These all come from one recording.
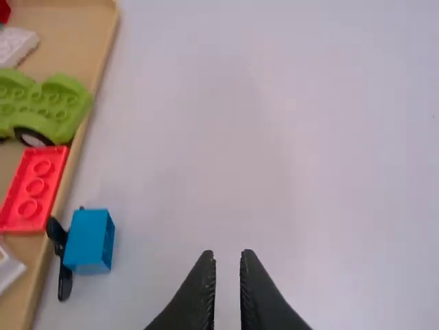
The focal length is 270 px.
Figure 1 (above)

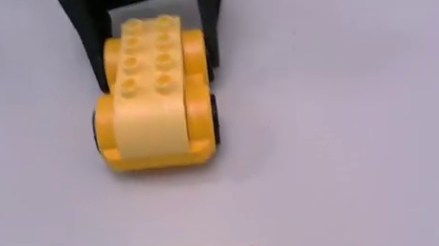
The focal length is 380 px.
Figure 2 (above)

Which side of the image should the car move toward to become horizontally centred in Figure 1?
Right.
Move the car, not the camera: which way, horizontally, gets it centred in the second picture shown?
Right.
